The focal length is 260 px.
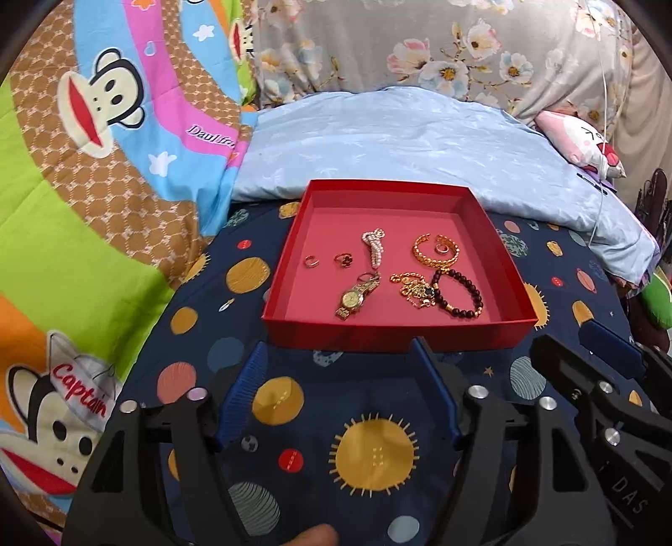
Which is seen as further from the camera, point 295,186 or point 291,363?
point 295,186

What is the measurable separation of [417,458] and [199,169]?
1.580 feet

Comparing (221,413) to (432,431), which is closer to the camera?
(221,413)

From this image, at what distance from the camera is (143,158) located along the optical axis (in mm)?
313

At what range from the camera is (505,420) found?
6.0cm

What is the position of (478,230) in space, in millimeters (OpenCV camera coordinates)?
(191, -56, 307)

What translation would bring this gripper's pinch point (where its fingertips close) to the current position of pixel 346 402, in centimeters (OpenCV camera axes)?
(0.9, 7.2, 6.2)

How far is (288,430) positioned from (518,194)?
0.497 m

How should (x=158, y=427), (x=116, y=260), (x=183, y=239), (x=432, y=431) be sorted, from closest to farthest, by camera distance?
(x=158, y=427)
(x=432, y=431)
(x=116, y=260)
(x=183, y=239)

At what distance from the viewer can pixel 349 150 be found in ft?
1.540

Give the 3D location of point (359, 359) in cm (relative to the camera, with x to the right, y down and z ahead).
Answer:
(2.1, 7.7, 22.0)

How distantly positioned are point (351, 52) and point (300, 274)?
1.004m

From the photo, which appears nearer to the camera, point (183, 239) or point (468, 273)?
point (468, 273)

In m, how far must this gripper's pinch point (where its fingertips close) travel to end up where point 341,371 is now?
0.097

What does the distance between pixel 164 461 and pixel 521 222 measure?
1.914 ft

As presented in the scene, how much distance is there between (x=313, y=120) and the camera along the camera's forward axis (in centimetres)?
65.7

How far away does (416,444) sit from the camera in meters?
0.163

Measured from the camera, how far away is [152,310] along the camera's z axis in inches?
10.02

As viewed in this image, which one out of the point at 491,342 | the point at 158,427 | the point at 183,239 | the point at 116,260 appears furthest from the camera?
the point at 183,239

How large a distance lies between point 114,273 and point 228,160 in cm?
30.4

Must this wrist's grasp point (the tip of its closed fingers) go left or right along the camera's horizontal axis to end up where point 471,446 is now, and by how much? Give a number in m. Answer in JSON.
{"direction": "right", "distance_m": 0.036}

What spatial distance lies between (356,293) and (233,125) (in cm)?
49.6

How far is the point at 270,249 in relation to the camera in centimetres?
33.2

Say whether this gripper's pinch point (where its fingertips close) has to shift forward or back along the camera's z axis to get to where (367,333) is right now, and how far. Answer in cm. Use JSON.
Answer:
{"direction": "forward", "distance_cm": 6.5}

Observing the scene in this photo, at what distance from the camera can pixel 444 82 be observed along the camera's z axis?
80.1cm

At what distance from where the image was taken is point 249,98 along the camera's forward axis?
0.743 m

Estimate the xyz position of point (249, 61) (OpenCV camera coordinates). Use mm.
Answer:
(-311, -758, 656)
